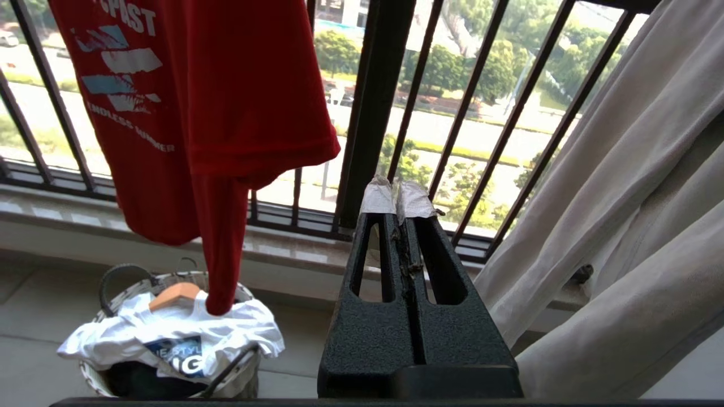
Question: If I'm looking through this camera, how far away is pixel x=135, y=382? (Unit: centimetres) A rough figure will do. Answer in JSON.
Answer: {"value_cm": 75}

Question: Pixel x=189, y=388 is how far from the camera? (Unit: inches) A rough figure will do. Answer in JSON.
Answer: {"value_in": 29}

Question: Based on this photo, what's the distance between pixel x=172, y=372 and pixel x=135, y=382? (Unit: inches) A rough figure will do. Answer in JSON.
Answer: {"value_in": 3}

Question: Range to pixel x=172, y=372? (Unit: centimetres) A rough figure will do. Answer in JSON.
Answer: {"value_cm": 75}

